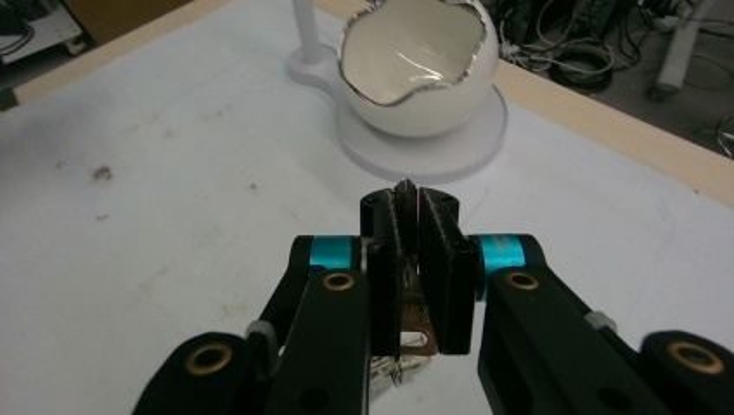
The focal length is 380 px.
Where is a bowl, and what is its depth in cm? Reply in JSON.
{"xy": [416, 70], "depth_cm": 37.2}
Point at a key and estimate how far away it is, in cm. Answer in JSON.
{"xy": [414, 332], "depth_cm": 9.7}
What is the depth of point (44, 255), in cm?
31.9
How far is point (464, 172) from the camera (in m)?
0.330
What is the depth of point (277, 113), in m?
0.401
